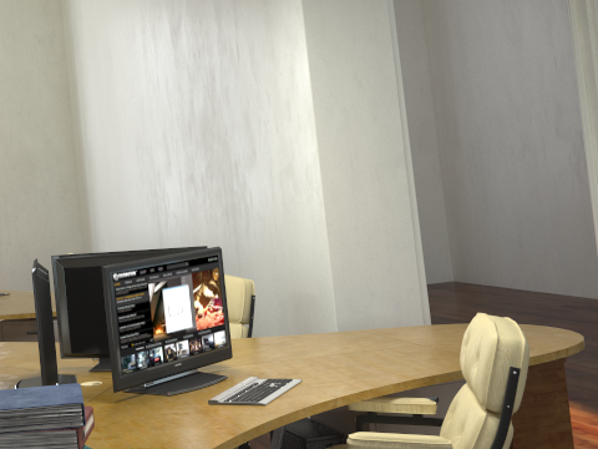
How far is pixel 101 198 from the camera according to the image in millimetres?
11954

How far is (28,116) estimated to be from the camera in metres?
12.8

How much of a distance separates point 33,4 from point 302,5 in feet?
23.1

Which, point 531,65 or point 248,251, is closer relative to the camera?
point 248,251

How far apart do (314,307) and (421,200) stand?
796cm

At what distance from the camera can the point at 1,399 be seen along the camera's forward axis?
11.5ft

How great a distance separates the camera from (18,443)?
11.1 feet

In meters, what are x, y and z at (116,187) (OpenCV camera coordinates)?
(-1.83, -0.36, 11.27)

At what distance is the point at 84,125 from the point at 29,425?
30.6ft

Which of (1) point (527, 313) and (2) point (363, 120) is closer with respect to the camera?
(2) point (363, 120)

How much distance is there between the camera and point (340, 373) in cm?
492

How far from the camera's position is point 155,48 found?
9469 mm

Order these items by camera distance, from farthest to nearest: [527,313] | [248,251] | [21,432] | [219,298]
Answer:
1. [527,313]
2. [248,251]
3. [219,298]
4. [21,432]

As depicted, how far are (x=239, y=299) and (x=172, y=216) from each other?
3023 mm

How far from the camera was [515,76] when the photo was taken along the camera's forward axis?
13161 millimetres

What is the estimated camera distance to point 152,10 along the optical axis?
9419 millimetres

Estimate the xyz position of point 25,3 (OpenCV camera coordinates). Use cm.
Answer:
(-319, -262, 1275)

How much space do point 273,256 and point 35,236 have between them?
20.0 ft

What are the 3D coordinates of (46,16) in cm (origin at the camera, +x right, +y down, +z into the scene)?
(-295, -247, 1286)

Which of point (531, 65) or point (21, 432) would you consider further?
point (531, 65)

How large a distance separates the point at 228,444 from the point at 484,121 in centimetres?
1047

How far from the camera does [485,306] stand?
1241 centimetres

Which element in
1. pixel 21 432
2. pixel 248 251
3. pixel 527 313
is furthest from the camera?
pixel 527 313
